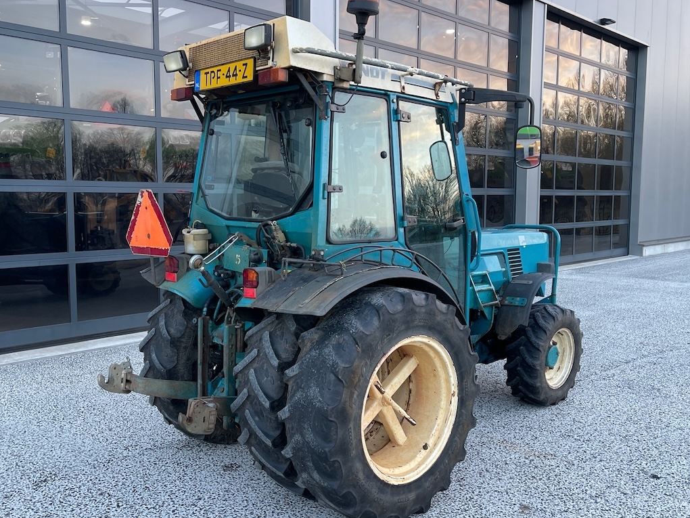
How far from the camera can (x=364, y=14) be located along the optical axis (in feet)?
8.77

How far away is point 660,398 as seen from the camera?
192 inches

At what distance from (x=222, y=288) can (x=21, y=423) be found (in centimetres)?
213

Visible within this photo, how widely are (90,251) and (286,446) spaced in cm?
476

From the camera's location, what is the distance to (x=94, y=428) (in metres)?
4.08

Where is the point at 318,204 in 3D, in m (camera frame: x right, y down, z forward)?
(-0.14, -0.28, 3.04)

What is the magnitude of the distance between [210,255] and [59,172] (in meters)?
3.87

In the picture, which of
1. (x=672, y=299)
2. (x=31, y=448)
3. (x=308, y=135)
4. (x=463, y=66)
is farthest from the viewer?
(x=463, y=66)

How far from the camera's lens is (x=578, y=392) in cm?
499

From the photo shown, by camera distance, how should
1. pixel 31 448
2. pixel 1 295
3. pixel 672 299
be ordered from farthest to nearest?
pixel 672 299, pixel 1 295, pixel 31 448

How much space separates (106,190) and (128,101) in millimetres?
1058

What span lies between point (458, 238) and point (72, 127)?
4.51m

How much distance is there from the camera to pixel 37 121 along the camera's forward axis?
608 cm

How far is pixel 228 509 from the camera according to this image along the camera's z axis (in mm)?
3076

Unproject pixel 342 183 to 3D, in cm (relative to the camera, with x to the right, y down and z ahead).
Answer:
(-1, -40, 319)

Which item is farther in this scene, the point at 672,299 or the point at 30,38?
the point at 672,299

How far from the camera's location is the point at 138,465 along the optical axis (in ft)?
11.6

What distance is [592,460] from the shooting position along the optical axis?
12.1 feet

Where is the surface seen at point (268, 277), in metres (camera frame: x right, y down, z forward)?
(-0.38, 0.09, 2.96)

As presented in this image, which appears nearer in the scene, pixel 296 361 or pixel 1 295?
pixel 296 361

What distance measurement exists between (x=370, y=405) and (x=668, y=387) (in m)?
3.36

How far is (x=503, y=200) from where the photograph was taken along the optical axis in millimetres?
12293

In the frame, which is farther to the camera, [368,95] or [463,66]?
[463,66]
